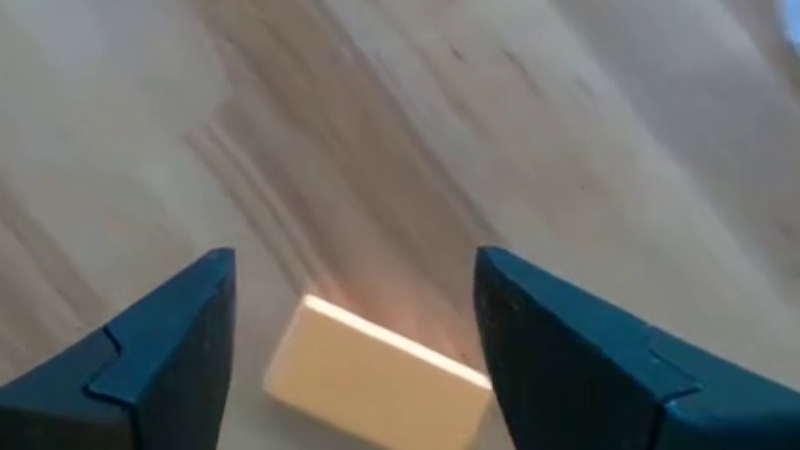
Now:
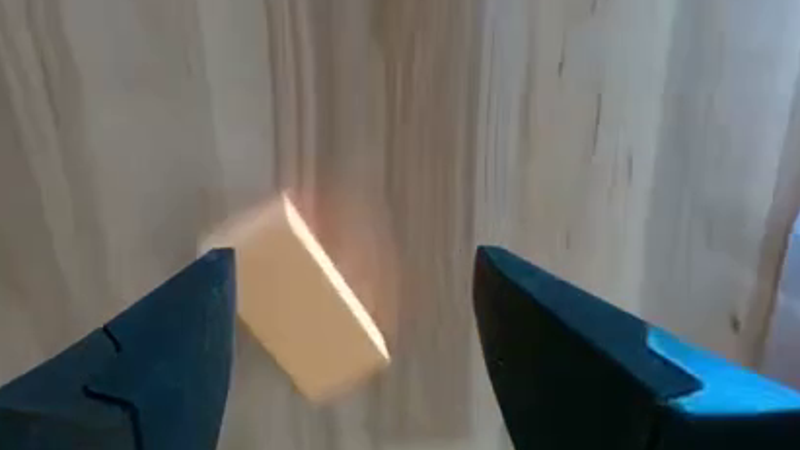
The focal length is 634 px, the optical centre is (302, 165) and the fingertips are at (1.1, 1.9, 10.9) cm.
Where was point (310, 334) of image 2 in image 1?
[404, 405]
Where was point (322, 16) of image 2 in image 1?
[243, 133]
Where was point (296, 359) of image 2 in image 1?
[395, 433]
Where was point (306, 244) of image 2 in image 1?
[353, 324]
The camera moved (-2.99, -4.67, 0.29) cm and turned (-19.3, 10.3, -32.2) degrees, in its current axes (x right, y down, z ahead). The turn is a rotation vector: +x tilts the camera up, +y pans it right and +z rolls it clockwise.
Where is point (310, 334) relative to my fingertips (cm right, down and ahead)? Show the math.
In image 1: (404, 405)
Lens distortion: small
Without the rotation = (404, 405) rotated by (19.3, -10.3, 32.2) degrees = (214, 176)
Shift in y = 176 − 334 = -158 px
Pixels from centre = 176 − 165 = 11 px
Depth = (focal length × move down − pixels from centre × move ahead) ÷ shift = (634 × (-4.67) − 11 × 0.29) ÷ (-158) = (-2960.78 − 3.19) ÷ (-158) = -2963.97 ÷ (-158) = 18.8 cm
Right of the camera = (x − centre x) × depth ÷ focal length = (310 − 302) × 18.8 ÷ 634 = 0.2 cm
Down from the camera = (y − centre y) × depth ÷ focal length = (334 − 165) × 18.8 ÷ 634 = 5.0 cm
From the fingertips = (right, down, depth) − fingertips = (0.2, 5.0, 18.8) − (1.1, 1.9, 10.9) = (-0.9, 3.1, 7.9) cm
If I closed now, would that point be between the fingertips? no
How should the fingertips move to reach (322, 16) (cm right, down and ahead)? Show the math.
In image 1: (243, 133)
Lens distortion: small
Without the rotation = (243, 133) rotated by (19.3, -10.3, 32.2) degrees = (213, -152)
Shift in y = -152 − 16 = -168 px
Pixels from centre = -152 − 165 = -317 px
Depth = (focal length × move down − pixels from centre × move ahead) ÷ shift = (634 × (-4.67) − (-317) × 0.29) ÷ (-168) = (-2960.78 − (-91.93)) ÷ (-168) = -2868.85 ÷ (-168) = 17.1 cm
Right of the camera = (x − centre x) × depth ÷ focal length = (322 − 302) × 17.1 ÷ 634 = 0.5 cm
Down from the camera = (y − centre y) × depth ÷ focal length = (16 − 165) × 17.1 ÷ 634 = -4.0 cm
From the fingertips = (right, down, depth) − fingertips = (0.5, -4.0, 17.1) − (1.1, 1.9, 10.9) = (-0.6, -5.9, 6.2) cm
If I closed now, would that point be between the fingertips? no
